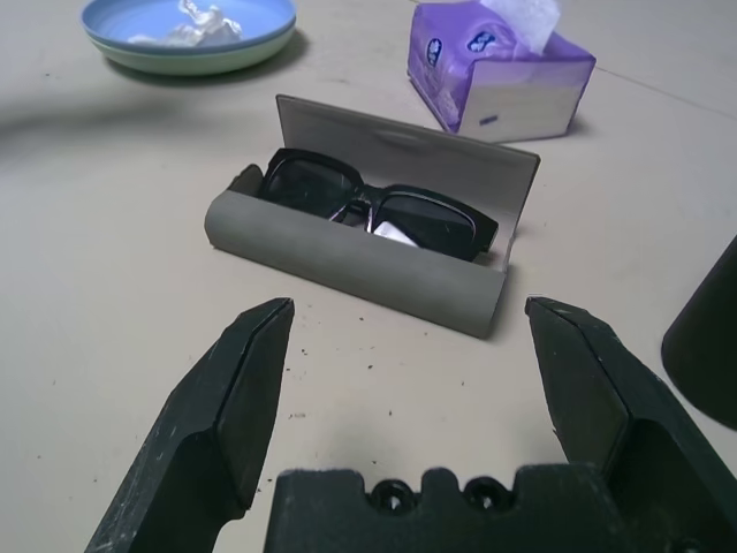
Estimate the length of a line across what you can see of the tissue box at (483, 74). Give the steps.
Real size ~ 14.3 cm
Endpoints: (410, 45), (574, 111)
Size in pixels = sqrt((574 - 410)**2 + (111 - 45)**2) = 177 px
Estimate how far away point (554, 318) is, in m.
0.109
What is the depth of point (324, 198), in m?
0.251
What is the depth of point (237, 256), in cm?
23.7
